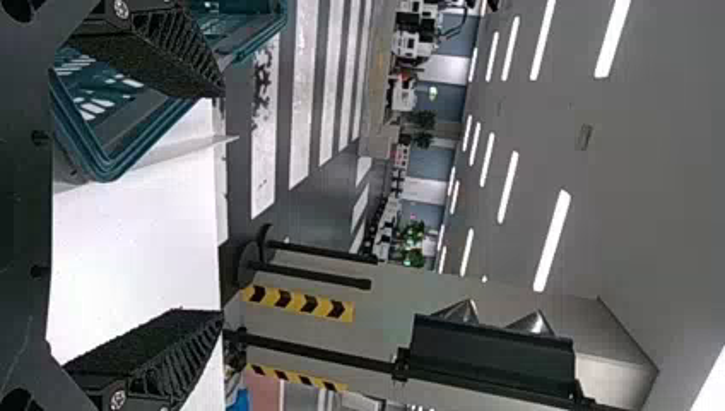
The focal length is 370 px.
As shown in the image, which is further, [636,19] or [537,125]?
[537,125]

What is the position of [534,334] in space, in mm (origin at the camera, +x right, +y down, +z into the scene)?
(774, 591, 1662)

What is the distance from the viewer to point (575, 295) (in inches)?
133.33

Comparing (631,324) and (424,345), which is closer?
(424,345)

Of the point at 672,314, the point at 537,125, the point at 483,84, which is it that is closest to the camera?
the point at 672,314

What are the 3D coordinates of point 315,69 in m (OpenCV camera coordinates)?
(-0.441, -1.257, 3.461)

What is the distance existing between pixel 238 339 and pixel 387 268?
1606mm

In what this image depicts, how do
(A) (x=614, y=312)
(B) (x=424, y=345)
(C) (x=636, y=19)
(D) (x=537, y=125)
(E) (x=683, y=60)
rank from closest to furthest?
(B) (x=424, y=345) < (E) (x=683, y=60) < (A) (x=614, y=312) < (C) (x=636, y=19) < (D) (x=537, y=125)

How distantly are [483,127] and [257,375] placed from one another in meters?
8.325

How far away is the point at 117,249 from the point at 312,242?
402.6cm

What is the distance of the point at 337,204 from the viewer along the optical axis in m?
5.526

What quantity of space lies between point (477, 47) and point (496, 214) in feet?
28.578

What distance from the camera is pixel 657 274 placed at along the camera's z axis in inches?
93.14

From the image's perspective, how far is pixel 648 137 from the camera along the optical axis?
8.723 feet

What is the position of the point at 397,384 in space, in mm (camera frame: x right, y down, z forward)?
(245, 1269, 2594)

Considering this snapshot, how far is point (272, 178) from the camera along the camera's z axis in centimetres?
287.3

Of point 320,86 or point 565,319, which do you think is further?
point 320,86

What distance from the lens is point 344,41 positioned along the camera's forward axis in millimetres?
4419

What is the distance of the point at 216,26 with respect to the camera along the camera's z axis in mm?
385

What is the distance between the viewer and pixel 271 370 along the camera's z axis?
2735mm

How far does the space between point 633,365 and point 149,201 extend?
9.220 ft

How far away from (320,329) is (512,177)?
472.6cm

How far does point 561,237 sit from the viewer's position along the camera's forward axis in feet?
12.738
